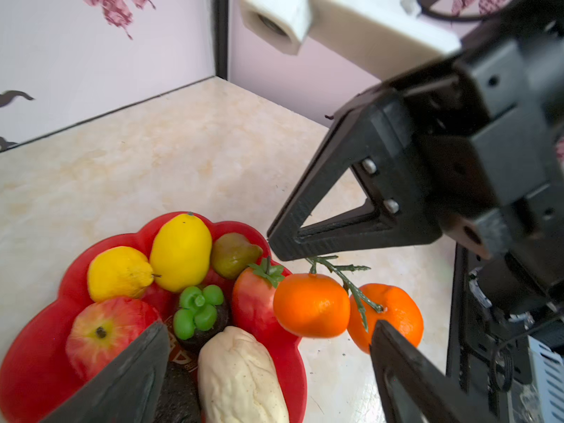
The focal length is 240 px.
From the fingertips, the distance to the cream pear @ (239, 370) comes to 0.12m.
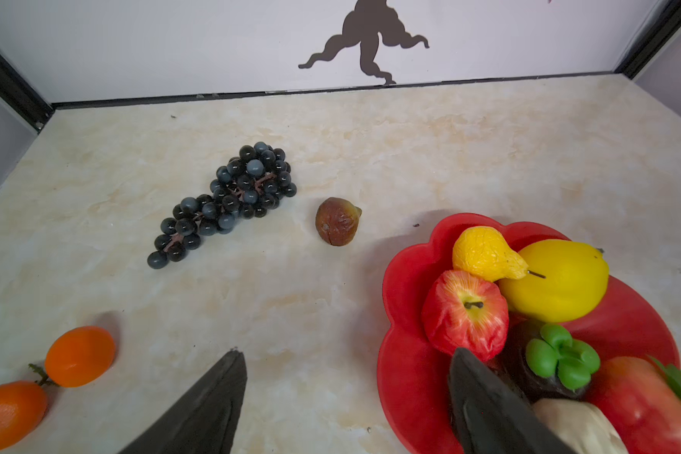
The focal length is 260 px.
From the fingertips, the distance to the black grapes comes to 0.23m.
